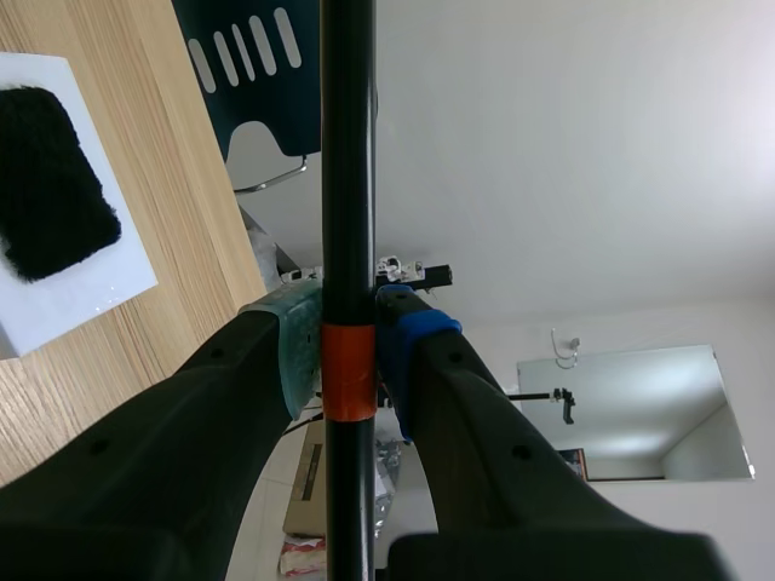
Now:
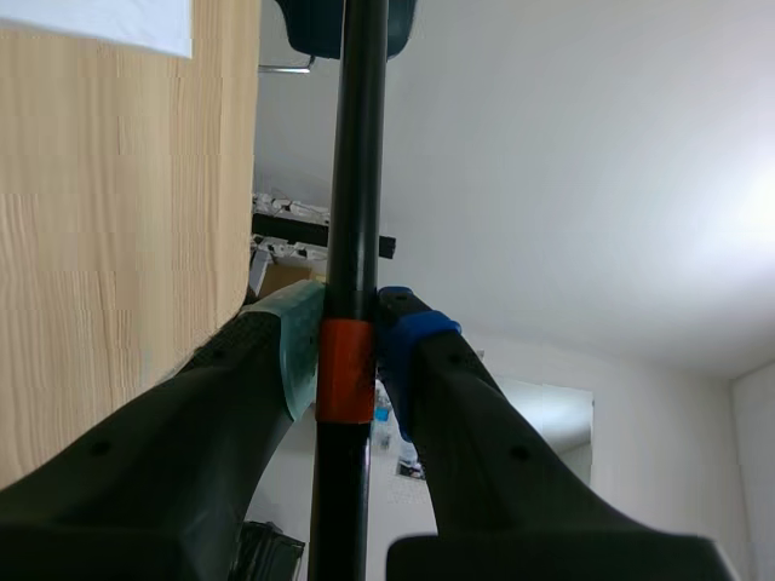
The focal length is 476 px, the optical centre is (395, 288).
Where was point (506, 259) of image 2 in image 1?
[563, 245]
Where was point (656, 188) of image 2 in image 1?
[683, 127]
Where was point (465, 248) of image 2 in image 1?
[519, 249]
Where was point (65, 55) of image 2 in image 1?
hidden
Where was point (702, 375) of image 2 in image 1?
out of view
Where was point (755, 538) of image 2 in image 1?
out of view
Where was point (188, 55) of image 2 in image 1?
[153, 286]
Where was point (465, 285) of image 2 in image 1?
[534, 281]
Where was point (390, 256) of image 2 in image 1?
[449, 282]
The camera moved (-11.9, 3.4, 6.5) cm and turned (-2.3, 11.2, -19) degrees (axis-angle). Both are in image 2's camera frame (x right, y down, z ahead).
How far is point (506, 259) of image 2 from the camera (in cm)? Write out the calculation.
Match in image 1: (563, 245)
Lens distortion: small
Corrected for the turn = (563, 245) rotated by (2.3, -11.2, 19) degrees = (473, 268)
Parallax in x = 473 - 506 = -33 px
Pixels from centre = 473 - 395 = 78 px
Depth = (focal length * move right - pixels from centre * move ahead) / parallax = (476 * (-11.9) - 78 * 6.5) / (-33) = (-5664.4 - 507) / (-33) = -6171.4 / (-33) = 187.0 cm
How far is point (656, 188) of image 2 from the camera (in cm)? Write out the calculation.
Match in image 1: (683, 127)
Lens distortion: small
Corrected for the turn = (683, 127) rotated by (2.3, -11.2, 19) degrees = (606, 202)
Parallax in x = 606 - 656 = -50 px
Pixels from centre = 606 - 395 = 211 px
Depth = (focal length * move right - pixels from centre * move ahead) / parallax = (476 * (-11.9) - 211 * 6.5) / (-50) = (-5664.4 - 1371.5) / (-50) = -7035.9 / (-50) = 140.7 cm
